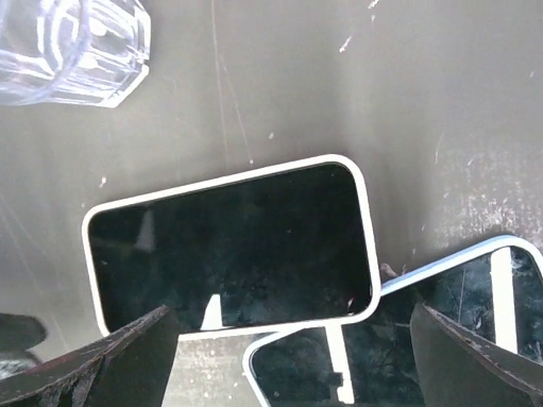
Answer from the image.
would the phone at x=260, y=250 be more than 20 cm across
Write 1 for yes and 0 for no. 0
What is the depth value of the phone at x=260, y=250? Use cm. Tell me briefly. I'd say 19.6 cm.
